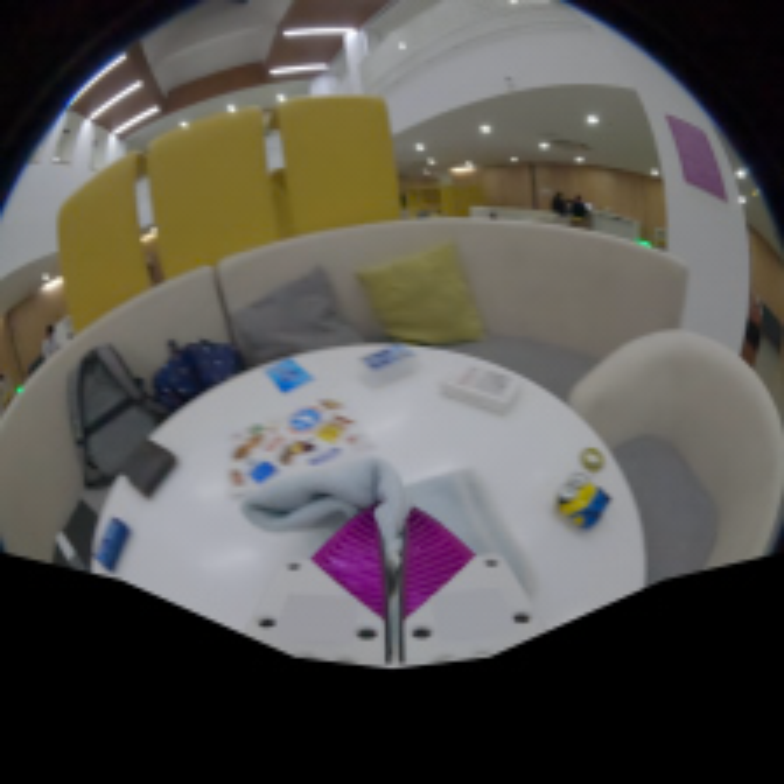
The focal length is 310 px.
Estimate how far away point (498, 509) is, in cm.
30.7
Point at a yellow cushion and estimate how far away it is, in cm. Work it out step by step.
Position in the image: (425, 299)
Edge pixels: (381, 316), (468, 289)
Apparent size = sqrt((468 - 381)^2 + (316 - 289)^2) = 91 px
Physical size: about 35.9 cm
Depth = focal length * physical size / apparent size = 310 * 35.9 / 91 = 122.3 cm
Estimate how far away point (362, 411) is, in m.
0.483
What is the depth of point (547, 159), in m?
5.391
